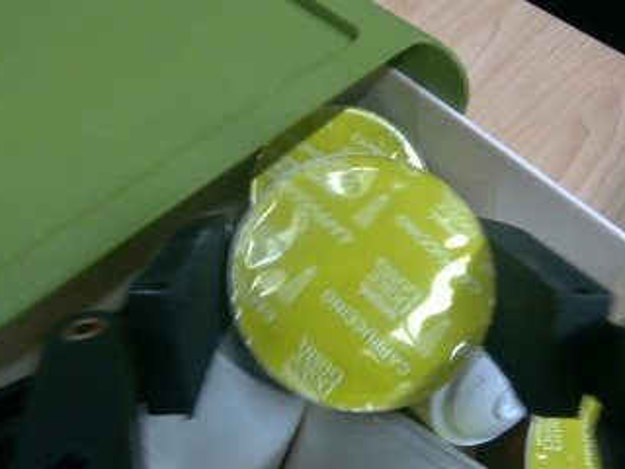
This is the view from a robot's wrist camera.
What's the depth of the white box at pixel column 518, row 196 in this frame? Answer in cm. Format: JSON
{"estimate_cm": 11}
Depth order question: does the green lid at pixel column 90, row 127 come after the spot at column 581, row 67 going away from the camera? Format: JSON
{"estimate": false}
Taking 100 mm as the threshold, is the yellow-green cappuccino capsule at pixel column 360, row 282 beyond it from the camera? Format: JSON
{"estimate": false}
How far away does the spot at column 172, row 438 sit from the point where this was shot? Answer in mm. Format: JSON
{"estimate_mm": 80}
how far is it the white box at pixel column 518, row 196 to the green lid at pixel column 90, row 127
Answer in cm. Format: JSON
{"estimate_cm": 11}
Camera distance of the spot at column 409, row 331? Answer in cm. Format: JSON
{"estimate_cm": 8}
